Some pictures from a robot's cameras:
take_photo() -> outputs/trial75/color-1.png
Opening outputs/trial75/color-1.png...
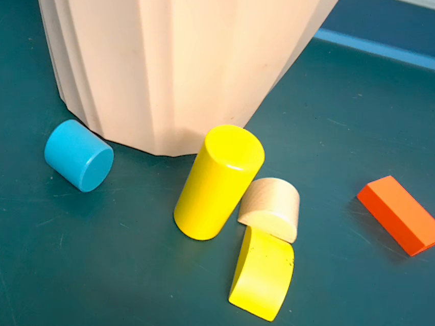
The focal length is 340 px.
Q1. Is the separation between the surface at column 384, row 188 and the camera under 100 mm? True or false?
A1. False.

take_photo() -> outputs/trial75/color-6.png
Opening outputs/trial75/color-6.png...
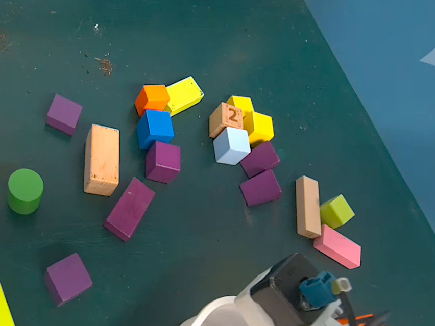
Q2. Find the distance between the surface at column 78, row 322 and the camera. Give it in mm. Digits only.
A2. 266

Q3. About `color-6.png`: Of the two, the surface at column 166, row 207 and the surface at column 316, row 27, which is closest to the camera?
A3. surface at column 166, row 207

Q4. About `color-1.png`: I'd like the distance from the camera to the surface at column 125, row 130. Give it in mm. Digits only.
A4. 204

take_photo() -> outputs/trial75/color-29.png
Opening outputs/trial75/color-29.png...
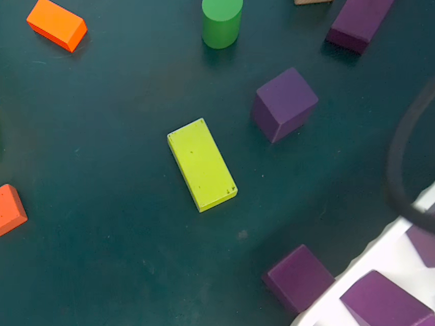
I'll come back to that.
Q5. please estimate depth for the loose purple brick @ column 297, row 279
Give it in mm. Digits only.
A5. 225

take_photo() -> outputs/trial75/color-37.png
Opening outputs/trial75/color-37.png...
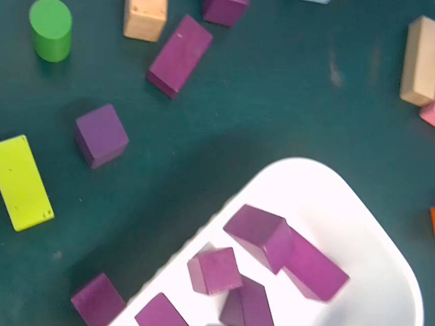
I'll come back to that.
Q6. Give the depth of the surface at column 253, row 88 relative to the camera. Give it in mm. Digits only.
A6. 335

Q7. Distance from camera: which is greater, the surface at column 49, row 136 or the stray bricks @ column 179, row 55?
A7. stray bricks @ column 179, row 55

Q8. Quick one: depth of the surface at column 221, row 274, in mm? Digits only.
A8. 254

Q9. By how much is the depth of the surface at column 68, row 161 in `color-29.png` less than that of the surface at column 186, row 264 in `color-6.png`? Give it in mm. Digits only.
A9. 84

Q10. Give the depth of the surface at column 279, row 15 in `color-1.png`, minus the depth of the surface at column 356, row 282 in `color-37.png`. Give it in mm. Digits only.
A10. -137

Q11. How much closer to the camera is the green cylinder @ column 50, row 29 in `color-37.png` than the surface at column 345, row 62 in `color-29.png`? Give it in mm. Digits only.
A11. 70

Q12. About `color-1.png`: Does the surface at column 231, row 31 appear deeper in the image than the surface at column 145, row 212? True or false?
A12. False.

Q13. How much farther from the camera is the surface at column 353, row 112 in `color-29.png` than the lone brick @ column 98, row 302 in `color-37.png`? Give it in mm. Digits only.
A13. 82

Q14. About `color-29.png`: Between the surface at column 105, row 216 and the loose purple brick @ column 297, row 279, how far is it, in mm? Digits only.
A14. 143

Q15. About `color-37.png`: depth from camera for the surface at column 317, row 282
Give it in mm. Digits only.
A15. 296

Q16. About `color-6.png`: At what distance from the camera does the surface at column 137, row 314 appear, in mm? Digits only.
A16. 300

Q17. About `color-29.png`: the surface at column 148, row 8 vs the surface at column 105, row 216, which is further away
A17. surface at column 148, row 8

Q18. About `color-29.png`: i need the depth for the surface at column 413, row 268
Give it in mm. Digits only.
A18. 259

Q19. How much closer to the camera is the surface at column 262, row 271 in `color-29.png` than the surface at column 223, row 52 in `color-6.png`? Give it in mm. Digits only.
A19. 284

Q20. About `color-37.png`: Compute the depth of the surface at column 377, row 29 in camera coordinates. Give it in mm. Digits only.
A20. 409

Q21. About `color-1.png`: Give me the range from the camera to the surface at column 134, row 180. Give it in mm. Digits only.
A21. 209

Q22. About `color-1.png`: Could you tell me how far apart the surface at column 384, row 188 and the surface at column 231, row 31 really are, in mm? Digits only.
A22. 159

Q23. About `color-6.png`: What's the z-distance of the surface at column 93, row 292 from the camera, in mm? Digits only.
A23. 284

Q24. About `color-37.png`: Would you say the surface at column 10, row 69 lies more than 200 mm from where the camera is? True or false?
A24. True.

